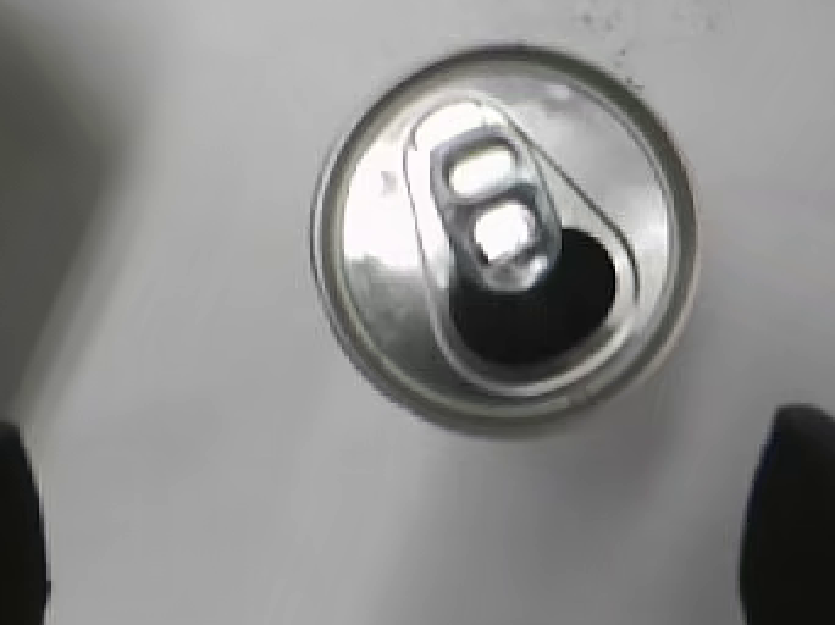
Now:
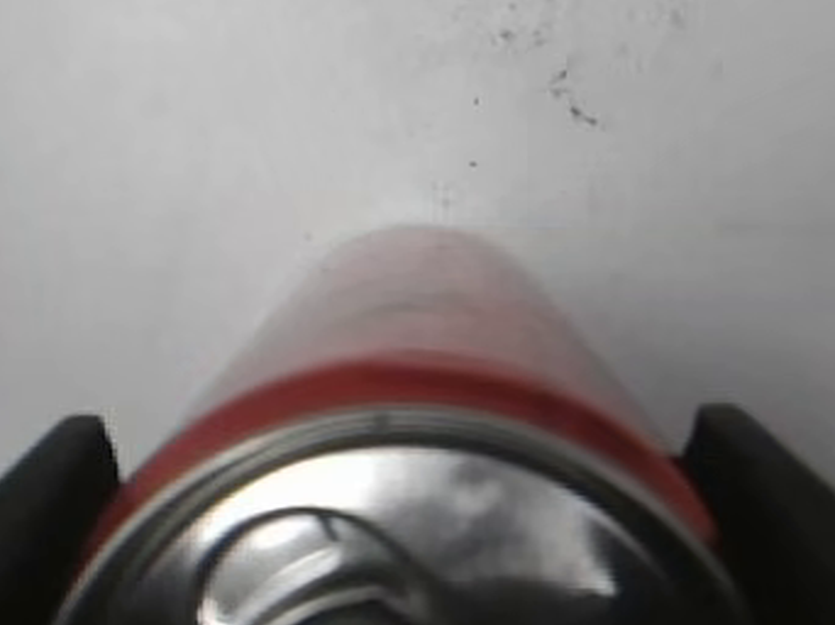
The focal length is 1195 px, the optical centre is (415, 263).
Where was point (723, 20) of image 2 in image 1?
[743, 29]
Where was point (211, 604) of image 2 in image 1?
[429, 142]
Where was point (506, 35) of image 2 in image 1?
[587, 19]
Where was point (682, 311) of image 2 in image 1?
hidden
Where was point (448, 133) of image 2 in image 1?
hidden
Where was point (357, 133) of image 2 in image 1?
hidden
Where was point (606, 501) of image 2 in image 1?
[637, 124]
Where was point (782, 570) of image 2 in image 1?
on the gripper
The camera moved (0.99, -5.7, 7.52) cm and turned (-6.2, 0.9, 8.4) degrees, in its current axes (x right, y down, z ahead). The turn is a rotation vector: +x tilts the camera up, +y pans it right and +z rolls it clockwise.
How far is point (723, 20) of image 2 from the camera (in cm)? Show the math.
In image 1: (743, 29)
Lens distortion: small
Without the rotation = (743, 29) rotated by (6.2, -0.9, -8.4) degrees = (684, -153)
Parallax in y = -153 - 20 = -173 px
Pixels from centre = -153 - 263 = -416 px
Depth = (focal length · move down - pixels from centre · move ahead) / parallax = (1195 · (-5.7) - (-416) · 7.52) / (-173) = (-6811.5 - (-3128.32)) / (-173) = -3683.18 / (-173) = 21.3 cm
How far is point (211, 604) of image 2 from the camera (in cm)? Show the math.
In image 1: (429, 142)
Lens distortion: small
Without the rotation = (429, 142) rotated by (6.2, -0.9, -8.4) degrees = (383, 10)
Parallax in y = 10 - 604 = -594 px
Pixels from centre = 10 - 263 = -253 px
Depth = (focal length · move down - pixels from centre · move ahead) / parallax = (1195 · (-5.7) - (-253) · 7.52) / (-594) = (-6811.5 - (-1902.56)) / (-594) = -4908.94 / (-594) = 8.3 cm
